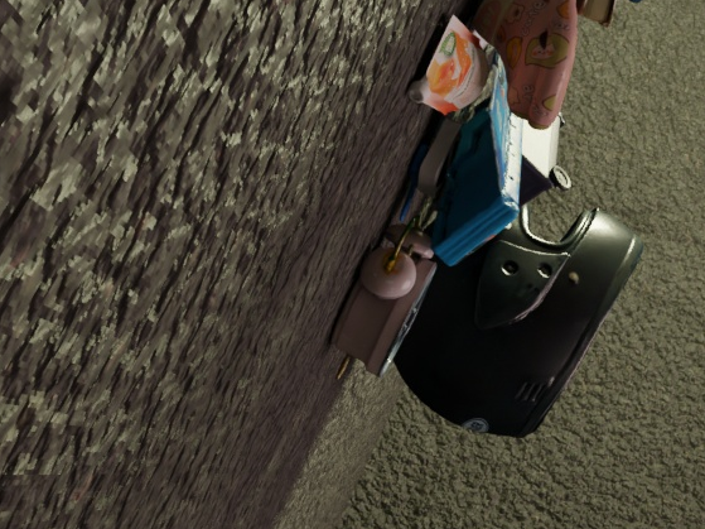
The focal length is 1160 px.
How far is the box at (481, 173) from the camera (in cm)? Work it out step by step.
Edges: (499, 57), (441, 263)
Actual size across the line of sight ≈ 21.0 cm
Size in the image = √((499 - 441)² + (263 - 57)²) = 214 px
Depth = focal length × actual size / size in the image = 1160 × 21.0 / 214 = 113.8 cm
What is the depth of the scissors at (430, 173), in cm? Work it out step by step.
Edges: (446, 118), (410, 218)
Actual size across the line of sight ≈ 10.1 cm
Size in the image = √((446 - 410)² + (218 - 118)²) = 106 px
Depth = focal length × actual size / size in the image = 1160 × 10.1 / 106 = 110.5 cm
